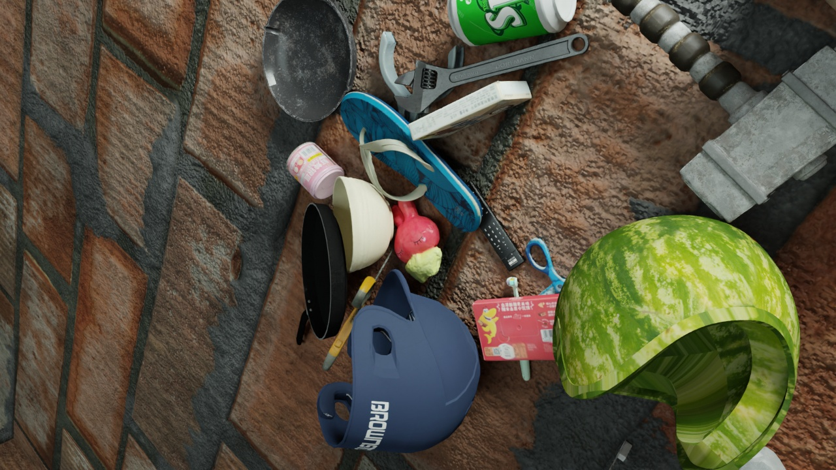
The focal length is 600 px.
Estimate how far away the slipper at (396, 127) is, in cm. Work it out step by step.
Edges: (343, 96), (480, 221)
True span parallel to the image plane ≈ 27.0 cm
Span in the image = √((480 − 343)² + (221 − 96)²) = 185 px
Distance from the camera = focal length × true span / span in the image = 600 × 27.0 / 185 = 87.6 cm
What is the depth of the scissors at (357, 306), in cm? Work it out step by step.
Edges: (389, 251), (326, 370)
True span parallel to the image plane ≈ 20.4 cm
Span in the image = √((389 − 326)² + (370 − 251)²) = 135 px
Distance from the camera = focal length × true span / span in the image = 600 × 20.4 / 135 = 90.7 cm
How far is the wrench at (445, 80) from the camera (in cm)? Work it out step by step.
Edges: (380, 47), (587, 48)
True span parallel to the image plane ≈ 27.2 cm
Span in the image = √((587 − 380)² + (48 − 47)²) = 207 px
Distance from the camera = focal length × true span / span in the image = 600 × 27.2 / 207 = 78.8 cm
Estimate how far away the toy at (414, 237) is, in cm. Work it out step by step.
Edges: (410, 201), (423, 283)
True span parallel to the image plane ≈ 12.7 cm
Span in the image = √((423 − 410)² + (283 − 201)²) = 83 px
Distance from the camera = focal length × true span / span in the image = 600 × 12.7 / 83 = 91.8 cm
